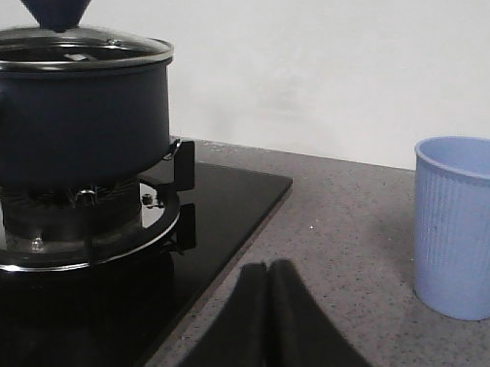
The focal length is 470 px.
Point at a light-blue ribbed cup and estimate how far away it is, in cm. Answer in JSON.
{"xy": [481, 187], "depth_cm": 27.7}
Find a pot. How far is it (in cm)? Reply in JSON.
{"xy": [62, 100], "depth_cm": 30.6}
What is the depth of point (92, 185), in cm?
33.9
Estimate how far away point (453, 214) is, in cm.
29.2
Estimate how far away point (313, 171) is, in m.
0.548
